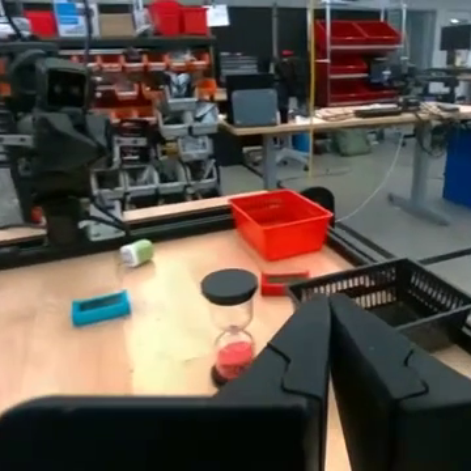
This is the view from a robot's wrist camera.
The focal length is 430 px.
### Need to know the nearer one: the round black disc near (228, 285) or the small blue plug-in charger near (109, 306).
The round black disc

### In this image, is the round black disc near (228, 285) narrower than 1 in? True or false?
False

